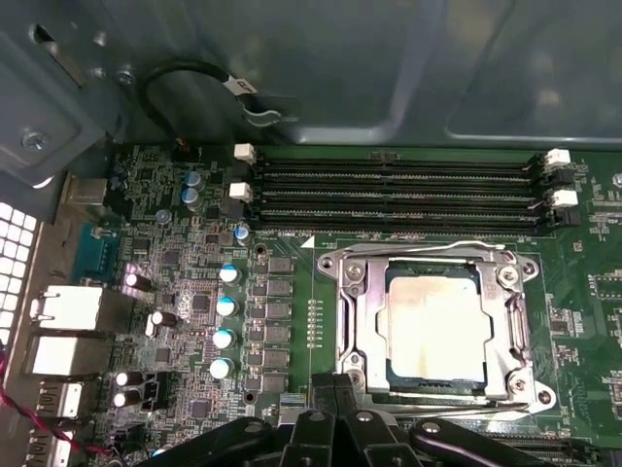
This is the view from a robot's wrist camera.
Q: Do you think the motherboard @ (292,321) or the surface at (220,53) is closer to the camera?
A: the surface at (220,53)
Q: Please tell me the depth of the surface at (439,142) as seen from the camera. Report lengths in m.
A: 0.196m
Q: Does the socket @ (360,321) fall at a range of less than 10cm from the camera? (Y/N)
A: N
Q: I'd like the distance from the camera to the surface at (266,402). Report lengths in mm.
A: 165mm
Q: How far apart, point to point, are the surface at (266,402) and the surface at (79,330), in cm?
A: 8.1cm
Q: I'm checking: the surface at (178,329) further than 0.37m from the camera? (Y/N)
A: N
